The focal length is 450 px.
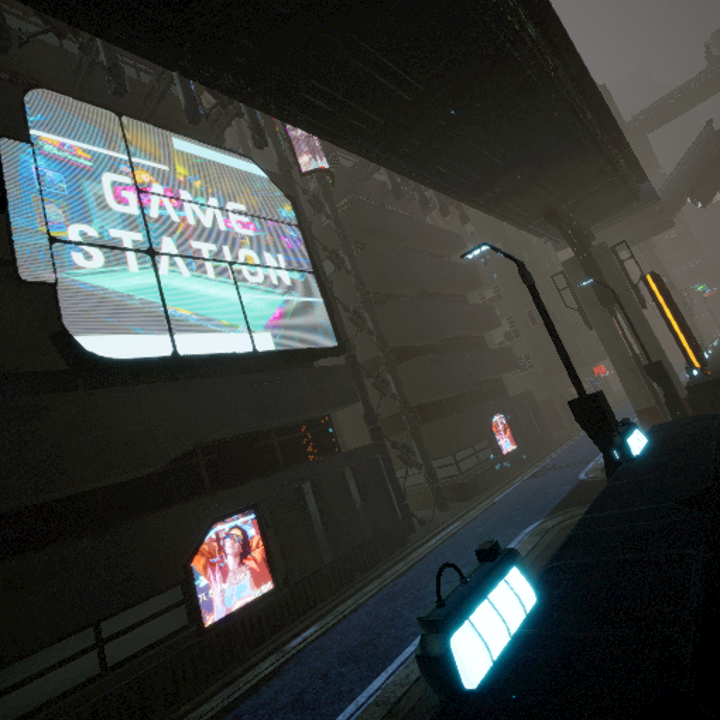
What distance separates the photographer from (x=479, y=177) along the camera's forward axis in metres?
16.2

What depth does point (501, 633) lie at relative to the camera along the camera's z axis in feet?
9.76

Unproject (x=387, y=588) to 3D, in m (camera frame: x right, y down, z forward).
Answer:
(0.67, 5.79, 11.96)

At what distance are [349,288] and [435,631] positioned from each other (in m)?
21.0

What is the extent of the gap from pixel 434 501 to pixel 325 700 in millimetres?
11870

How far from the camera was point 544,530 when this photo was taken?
1254 centimetres

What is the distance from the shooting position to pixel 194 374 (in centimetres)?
1345

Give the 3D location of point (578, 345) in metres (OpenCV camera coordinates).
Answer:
(18.40, -1.36, 39.60)

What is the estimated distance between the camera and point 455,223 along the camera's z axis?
38891 mm

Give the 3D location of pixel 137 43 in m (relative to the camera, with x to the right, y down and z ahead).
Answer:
(-4.03, -5.75, 7.63)

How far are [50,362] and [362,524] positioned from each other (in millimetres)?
9817

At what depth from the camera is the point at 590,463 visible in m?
19.4

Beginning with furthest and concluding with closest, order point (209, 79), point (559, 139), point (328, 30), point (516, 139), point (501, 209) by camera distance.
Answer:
1. point (501, 209)
2. point (559, 139)
3. point (516, 139)
4. point (209, 79)
5. point (328, 30)

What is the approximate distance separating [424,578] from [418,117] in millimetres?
11914

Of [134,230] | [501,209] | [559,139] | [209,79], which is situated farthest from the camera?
[501,209]

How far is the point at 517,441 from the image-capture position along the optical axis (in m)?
24.9

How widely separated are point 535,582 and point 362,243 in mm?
21588

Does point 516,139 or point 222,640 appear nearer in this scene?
point 222,640

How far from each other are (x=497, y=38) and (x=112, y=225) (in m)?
10.4

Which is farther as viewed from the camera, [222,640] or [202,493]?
[202,493]

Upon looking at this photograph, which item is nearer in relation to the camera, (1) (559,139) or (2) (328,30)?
(2) (328,30)

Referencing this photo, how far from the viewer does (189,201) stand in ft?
44.8

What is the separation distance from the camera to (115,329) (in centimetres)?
1039
